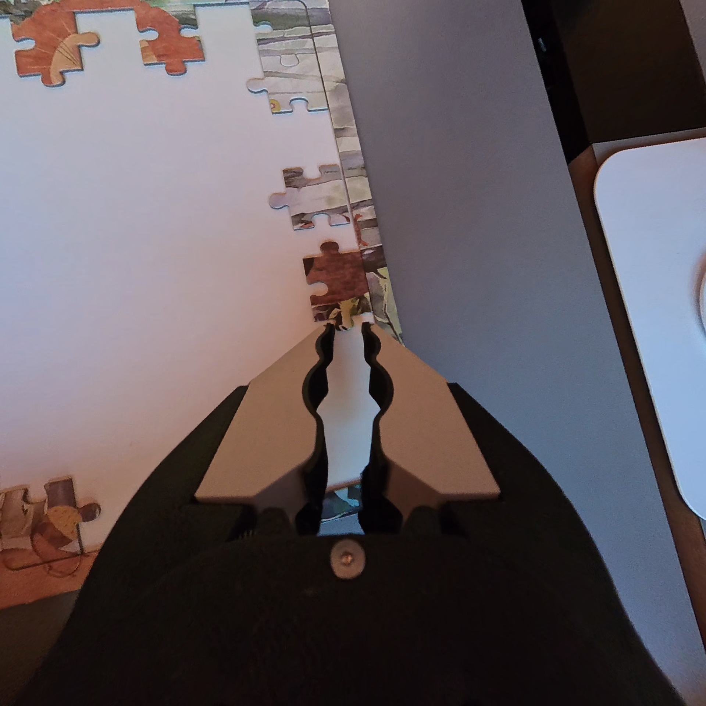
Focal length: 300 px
Input: Q: distance between point (588, 142) and point (233, 231)? Give it in mm. Spell it out.
Output: Two hundred twenty-three millimetres
Input: Please tell me the depth of point (588, 142) as seen from the camera. Give it in mm. Spell it out.
Output: One hundred eighty-six millimetres
Input: What depth would a depth sensor at the camera report for point (671, 649)? Give it in mm. Spell it out.
Output: One hundred sixty millimetres
Input: What's the depth to point (256, 235)? Give it in mm. Spell it out.
Output: One hundred fifty-eight millimetres
Input: I need to know: is point (367, 263) nearer the camera than point (608, 638) is?
Output: No
Input: what depth is point (233, 231) at
Give it in mm. Spell it out.
Output: One hundred fifty-seven millimetres
